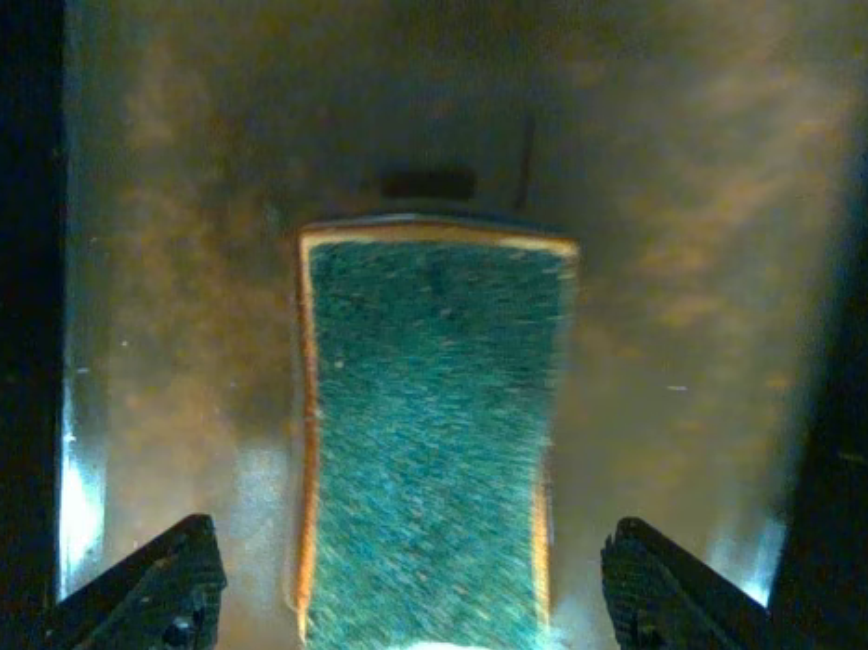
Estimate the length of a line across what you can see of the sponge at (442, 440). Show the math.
True span ≈ 4.7 cm
Edge pixels: (306, 438), (547, 442)
Span in pixels = √((547 - 306)² + (442 - 438)²) = 241 px
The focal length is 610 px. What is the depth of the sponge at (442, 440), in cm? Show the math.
Depth = focal length × true span / span in pixels = 610 × 4.7 / 241 = 11.9 cm
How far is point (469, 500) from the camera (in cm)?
12.0
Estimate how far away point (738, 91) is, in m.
0.131
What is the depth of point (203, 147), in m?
0.131
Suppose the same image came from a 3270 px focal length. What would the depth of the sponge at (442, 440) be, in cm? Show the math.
Depth = focal length × true span / span in pixels = 3270 × 4.7 / 241 = 63.8 cm
